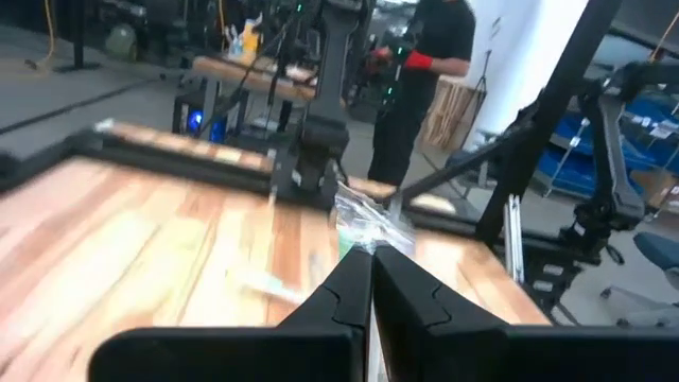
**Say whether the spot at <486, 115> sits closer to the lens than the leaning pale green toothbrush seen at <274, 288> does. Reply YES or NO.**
NO

